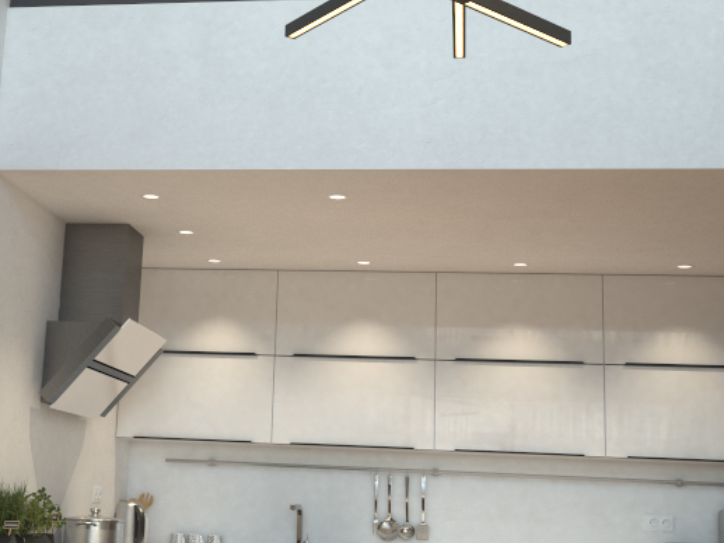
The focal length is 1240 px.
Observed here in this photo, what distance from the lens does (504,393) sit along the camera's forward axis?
21.7 feet

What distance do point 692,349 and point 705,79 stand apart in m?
2.22

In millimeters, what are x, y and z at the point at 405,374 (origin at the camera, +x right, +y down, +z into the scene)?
(224, 545, 6681)

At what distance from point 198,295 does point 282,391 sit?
71cm

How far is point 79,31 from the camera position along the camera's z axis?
16.3 feet

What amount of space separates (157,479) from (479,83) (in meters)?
3.33

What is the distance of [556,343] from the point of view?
665 cm

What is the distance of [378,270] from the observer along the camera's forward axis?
6.79m

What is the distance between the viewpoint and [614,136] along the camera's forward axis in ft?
15.4

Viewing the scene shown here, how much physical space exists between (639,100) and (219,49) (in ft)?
5.30

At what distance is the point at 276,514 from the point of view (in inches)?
272

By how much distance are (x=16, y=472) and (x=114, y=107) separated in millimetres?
1626

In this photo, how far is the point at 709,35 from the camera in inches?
187

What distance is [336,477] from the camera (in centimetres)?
693

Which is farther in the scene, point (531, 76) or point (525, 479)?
point (525, 479)

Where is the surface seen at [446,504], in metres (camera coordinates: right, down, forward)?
(0.45, 1.26, 6.86)

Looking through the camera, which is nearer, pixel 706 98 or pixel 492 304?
pixel 706 98

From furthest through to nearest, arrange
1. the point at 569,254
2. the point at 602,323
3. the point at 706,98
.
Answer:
the point at 602,323
the point at 569,254
the point at 706,98

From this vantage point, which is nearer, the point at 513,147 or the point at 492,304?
the point at 513,147

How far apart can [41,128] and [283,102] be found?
99 cm

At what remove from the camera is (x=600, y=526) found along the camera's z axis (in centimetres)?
677

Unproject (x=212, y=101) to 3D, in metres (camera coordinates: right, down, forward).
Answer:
(-0.59, -0.67, 4.85)

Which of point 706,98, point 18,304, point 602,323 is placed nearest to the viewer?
point 706,98
